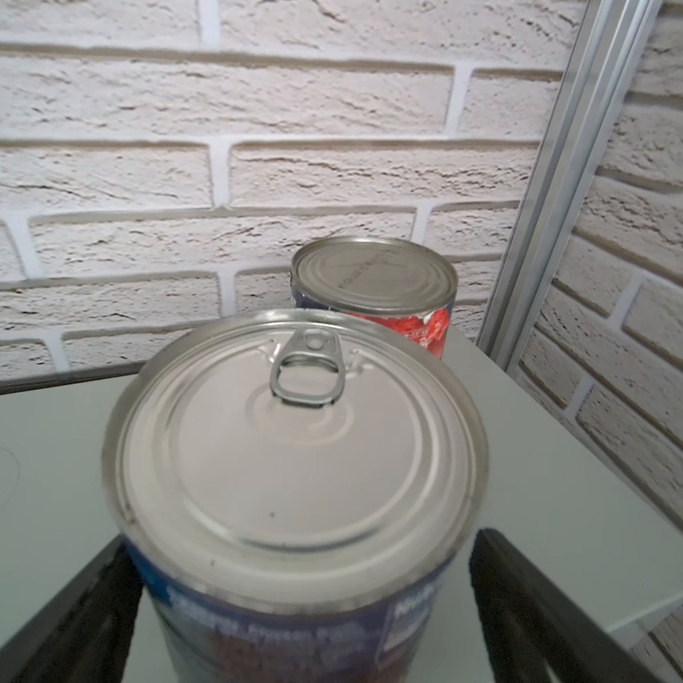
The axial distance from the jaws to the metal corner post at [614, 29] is twenty-six centimetres.
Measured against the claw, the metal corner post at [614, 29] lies right.
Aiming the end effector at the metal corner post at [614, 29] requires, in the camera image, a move up.
